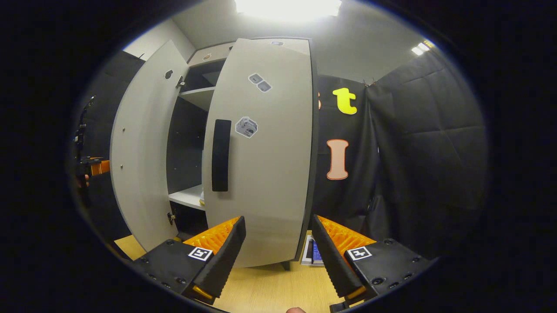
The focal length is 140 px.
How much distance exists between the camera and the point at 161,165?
35.8 cm

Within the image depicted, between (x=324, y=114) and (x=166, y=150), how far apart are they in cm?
99.3

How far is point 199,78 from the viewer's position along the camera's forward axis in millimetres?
460

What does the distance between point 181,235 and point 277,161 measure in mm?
525

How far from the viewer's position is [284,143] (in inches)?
13.02

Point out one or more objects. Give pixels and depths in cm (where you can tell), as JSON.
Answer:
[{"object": "tall pale shoe cabinet", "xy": [209, 56]}, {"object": "black cloth booth wall", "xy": [426, 165]}, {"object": "dark vertical handle", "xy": [221, 155], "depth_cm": 27.1}]

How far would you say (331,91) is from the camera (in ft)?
3.100

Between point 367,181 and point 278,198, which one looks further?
point 367,181

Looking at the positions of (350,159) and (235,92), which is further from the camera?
(350,159)

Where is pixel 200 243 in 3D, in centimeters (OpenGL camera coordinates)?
(-6.1, -7.4, -7.6)

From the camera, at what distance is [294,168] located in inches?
13.45

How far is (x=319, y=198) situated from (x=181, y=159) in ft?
2.956

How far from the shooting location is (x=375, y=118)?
857mm

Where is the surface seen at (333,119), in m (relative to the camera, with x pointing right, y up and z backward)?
(0.400, 0.340, -0.941)

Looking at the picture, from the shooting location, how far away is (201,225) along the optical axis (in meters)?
0.504

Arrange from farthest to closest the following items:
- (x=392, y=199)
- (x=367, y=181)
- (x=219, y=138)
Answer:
(x=367, y=181) > (x=392, y=199) > (x=219, y=138)

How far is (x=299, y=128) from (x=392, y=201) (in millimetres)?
875

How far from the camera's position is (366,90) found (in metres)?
0.920
